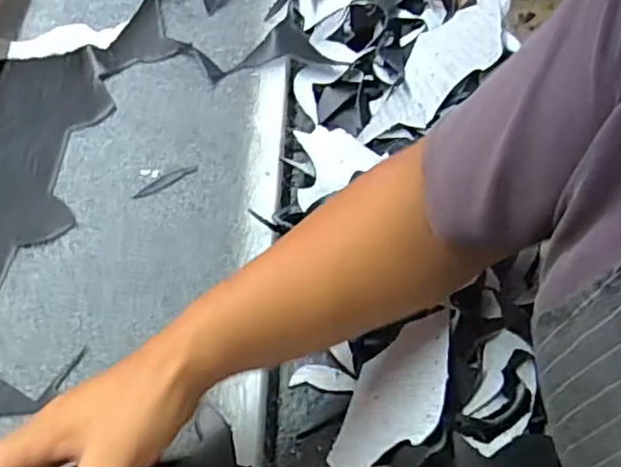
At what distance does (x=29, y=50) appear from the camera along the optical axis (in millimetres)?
681

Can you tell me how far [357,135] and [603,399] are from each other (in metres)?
0.383

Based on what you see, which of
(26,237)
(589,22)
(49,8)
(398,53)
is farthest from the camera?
(49,8)

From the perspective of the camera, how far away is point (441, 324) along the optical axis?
458mm

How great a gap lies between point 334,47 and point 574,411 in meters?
0.481

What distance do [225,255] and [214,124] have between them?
14.5cm

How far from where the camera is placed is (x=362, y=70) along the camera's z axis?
0.645 meters

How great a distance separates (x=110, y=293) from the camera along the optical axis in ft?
1.714

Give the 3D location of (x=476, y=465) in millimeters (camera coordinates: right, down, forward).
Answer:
(103, 144, 405)

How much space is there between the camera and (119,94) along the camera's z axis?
0.647m

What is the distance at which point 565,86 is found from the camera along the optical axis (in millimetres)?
290

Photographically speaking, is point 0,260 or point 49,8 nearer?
point 0,260

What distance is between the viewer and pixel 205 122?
62.1 centimetres

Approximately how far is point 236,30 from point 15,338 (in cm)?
37.8

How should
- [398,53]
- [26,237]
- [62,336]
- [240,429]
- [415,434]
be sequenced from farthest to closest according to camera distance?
[398,53] > [26,237] > [62,336] > [240,429] > [415,434]

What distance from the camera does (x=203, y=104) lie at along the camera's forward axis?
2.089ft

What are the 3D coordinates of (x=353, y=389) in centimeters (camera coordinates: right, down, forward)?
(3.3, 11.8, 49.4)

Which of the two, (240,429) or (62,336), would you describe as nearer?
(240,429)

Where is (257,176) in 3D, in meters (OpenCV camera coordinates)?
(-0.048, -0.051, 0.578)

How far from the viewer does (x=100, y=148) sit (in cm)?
61.2

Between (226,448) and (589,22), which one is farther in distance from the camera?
(226,448)

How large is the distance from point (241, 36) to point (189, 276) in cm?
28.7

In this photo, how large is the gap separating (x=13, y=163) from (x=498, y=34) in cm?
47.3
